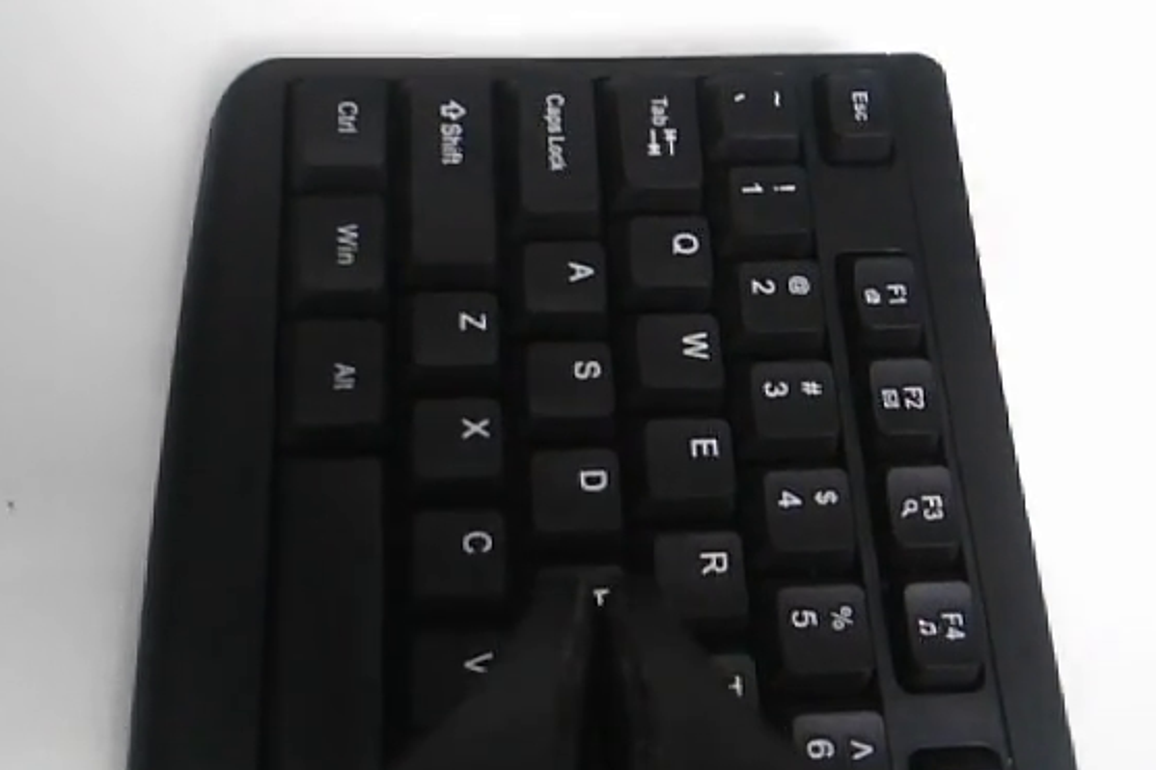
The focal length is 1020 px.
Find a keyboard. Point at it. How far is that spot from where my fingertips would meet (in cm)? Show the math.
Where the fingertips would meet: pixel (599, 705), depth ≈ 12.0 cm
Keyboard: pixel (530, 320), depth ≈ 17.6 cm
Forward = object depth - fingertip depth = 17.6 - 12.0 = 5.6 cm
Right of the fingertips ≈ -1.1 cm
Down from the fingertips ≈ -5.1 cm
Total distance = √(forward² + right² + down²) = √(5.6² + (-1.1)² + (-5.1)²) = 7.7 cm
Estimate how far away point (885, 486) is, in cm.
17.0
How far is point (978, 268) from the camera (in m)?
0.188
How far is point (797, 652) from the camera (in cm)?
16.0
